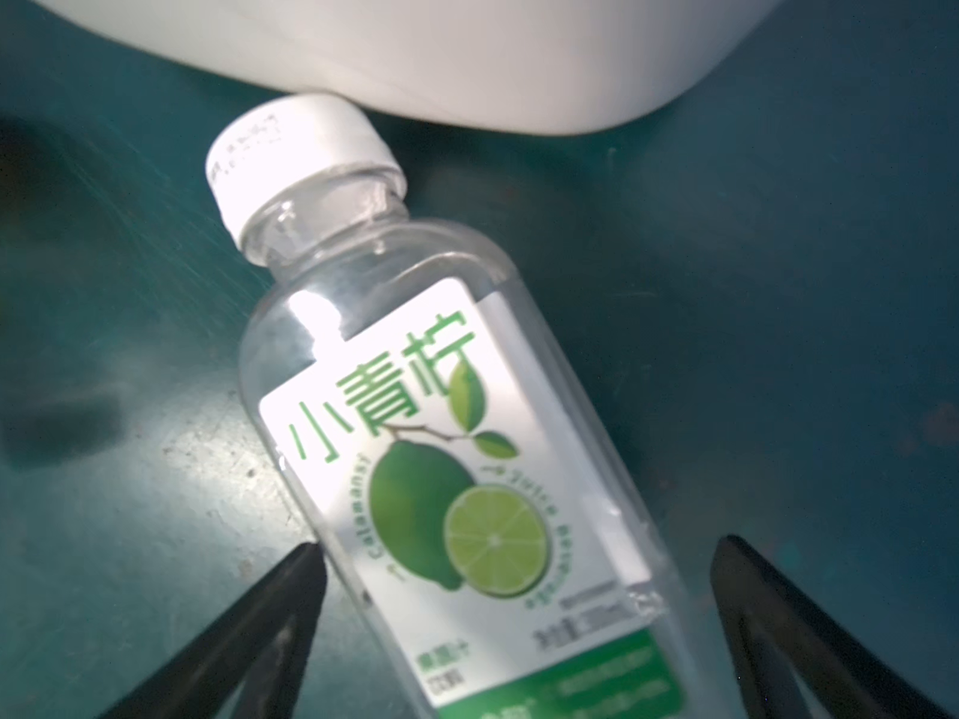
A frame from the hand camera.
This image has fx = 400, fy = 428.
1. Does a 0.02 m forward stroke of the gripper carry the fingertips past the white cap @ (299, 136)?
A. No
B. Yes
A
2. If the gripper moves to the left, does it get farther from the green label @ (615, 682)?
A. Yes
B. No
A
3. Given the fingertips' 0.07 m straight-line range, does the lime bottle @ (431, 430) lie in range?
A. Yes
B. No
A
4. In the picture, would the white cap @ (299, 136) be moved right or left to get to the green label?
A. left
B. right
B
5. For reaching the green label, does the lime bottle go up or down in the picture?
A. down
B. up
A
